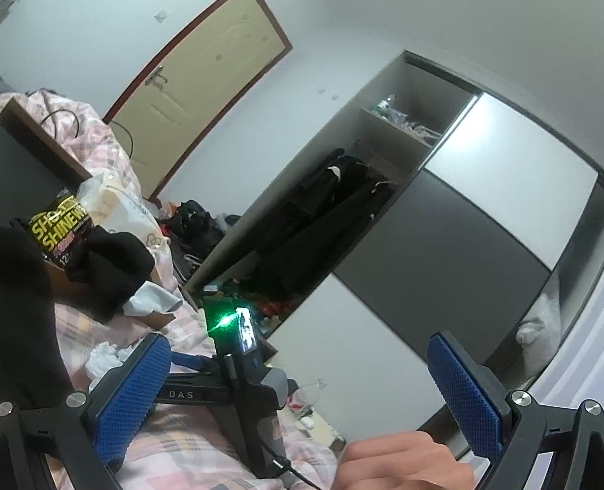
The spot at pixel (208, 423) — depth? Round it. Say it as you would aloud. Twenty-five centimetres
The black-and-yellow snack bag seen at (57, 220) — depth? Round it. Say it as you would aloud. Twenty-two centimetres
The door seen at (206, 77) — depth? Round it. Say it as you would aloud. Two hundred eight centimetres
The open wardrobe seen at (393, 205) — depth? Round it. Say it as you would aloud. One hundred twenty-two centimetres
The spot at pixel (360, 341) — depth? Round it. Say it as you would aloud. One hundred twelve centimetres
The spot at pixel (361, 34) — depth? Round it. Say it as you would aloud. Two hundred eighteen centimetres
Which sits in front relative to the camera, the spot at pixel (198, 9) or the spot at pixel (500, 330)? The spot at pixel (500, 330)
